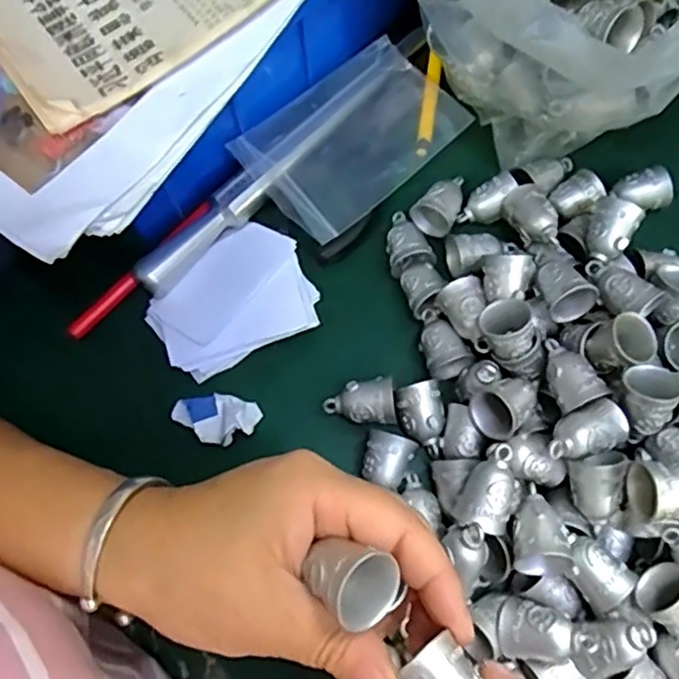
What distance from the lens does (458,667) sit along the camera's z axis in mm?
199

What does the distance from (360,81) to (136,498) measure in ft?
0.914

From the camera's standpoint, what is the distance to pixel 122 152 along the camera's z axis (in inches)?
11.32

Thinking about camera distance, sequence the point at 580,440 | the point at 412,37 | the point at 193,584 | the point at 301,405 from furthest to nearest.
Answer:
1. the point at 412,37
2. the point at 301,405
3. the point at 580,440
4. the point at 193,584

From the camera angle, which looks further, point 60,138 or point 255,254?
point 255,254

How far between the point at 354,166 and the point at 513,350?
14.6 centimetres

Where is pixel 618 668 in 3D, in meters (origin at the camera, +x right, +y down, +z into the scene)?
(0.115, 0.136, 0.261)

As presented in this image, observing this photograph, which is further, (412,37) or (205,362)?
(412,37)

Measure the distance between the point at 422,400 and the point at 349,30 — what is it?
0.733 feet

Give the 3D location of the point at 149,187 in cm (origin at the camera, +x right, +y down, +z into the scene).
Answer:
(-8.4, -6.7, 28.3)

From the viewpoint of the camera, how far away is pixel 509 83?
1.101ft

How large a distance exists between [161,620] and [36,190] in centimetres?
18.5

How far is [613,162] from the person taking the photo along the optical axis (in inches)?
14.50

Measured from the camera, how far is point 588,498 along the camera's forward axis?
0.280 metres

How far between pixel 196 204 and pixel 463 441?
0.668ft

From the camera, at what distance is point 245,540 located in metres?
0.207

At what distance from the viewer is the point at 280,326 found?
334 mm

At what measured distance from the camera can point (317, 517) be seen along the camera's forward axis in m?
0.211

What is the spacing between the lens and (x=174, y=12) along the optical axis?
11.93 inches

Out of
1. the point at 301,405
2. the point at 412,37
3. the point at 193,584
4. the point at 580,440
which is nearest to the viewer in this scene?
the point at 193,584

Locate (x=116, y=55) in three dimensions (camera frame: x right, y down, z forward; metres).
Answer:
(-0.104, -0.133, 0.301)

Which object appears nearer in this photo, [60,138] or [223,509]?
[223,509]

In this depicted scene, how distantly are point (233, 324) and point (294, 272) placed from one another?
44 mm
